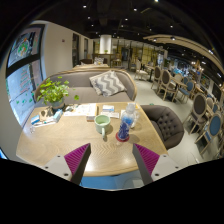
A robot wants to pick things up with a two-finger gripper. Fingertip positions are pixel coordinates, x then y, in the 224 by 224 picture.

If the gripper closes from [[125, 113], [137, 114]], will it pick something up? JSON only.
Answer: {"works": false, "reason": "slips"}

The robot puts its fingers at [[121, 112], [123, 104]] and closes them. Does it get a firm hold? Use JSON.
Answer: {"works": false, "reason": "misses"}

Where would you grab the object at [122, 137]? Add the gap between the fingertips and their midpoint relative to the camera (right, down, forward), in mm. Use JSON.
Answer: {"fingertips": [[122, 106], [137, 114]], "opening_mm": 83, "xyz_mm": [82, -6, 406]}

